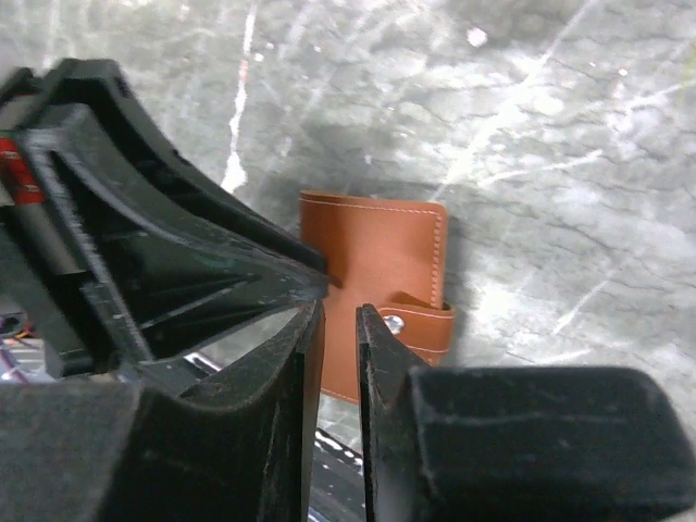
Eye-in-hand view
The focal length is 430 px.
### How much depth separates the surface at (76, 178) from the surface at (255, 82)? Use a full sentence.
In this image, the surface at (255, 82) is behind the surface at (76, 178) by roughly 0.103 m.

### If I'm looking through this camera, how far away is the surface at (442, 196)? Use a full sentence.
The distance between the lens and the surface at (442, 196) is 0.192 m.

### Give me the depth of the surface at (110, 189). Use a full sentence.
Looking through the camera, the surface at (110, 189) is about 0.123 m away.

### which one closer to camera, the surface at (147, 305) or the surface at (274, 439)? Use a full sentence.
Of the surface at (147, 305) and the surface at (274, 439), the shallower in depth is the surface at (274, 439).

